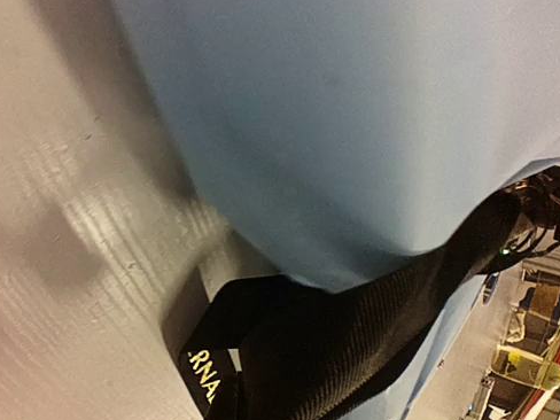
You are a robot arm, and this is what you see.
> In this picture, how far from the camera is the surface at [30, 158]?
About 9.5 cm.
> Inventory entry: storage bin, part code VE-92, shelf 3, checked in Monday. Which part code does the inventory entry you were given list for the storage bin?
Part code VE-92
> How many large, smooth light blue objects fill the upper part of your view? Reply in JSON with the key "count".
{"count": 1}
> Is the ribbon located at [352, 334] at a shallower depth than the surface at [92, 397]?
Yes.
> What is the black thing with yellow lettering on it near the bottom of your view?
It looks like a black strap or band of fabric with yellow letters printed on it.
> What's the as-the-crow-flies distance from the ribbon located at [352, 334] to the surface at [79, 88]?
About 10.4 cm.
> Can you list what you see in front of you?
I see a large smooth light blue object, ribbed black fabric, a black band with yellow lettering, a pale shiny surface, and some clutter in the background.
